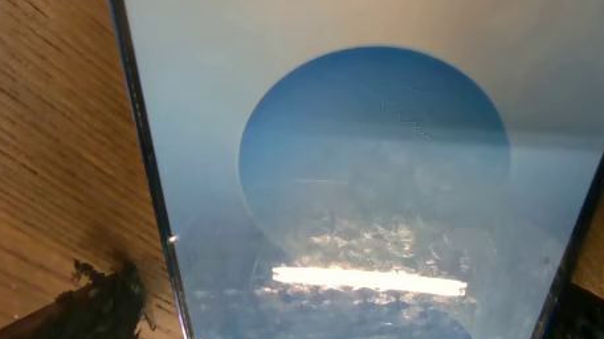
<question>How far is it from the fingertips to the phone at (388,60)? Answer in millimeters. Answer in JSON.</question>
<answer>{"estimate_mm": 56}</answer>
